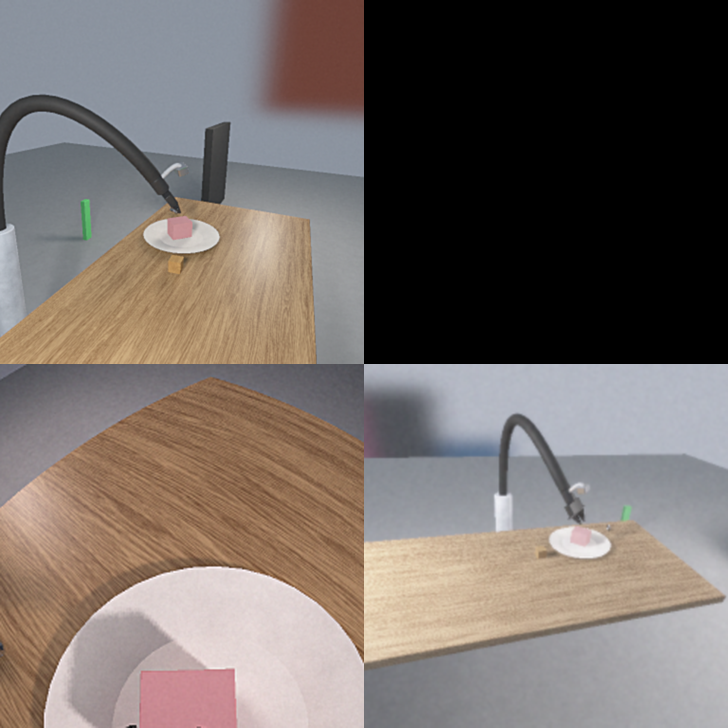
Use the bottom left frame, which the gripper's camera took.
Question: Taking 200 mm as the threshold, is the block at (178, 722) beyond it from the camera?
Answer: no

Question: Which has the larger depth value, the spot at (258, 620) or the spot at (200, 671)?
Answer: the spot at (258, 620)

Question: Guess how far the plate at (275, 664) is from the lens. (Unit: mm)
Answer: 201 mm

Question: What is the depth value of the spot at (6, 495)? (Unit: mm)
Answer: 1612 mm

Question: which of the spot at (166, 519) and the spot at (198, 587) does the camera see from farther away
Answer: the spot at (166, 519)

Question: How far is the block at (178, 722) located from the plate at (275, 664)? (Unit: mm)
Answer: 95 mm

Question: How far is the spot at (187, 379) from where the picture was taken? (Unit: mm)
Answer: 2195 mm

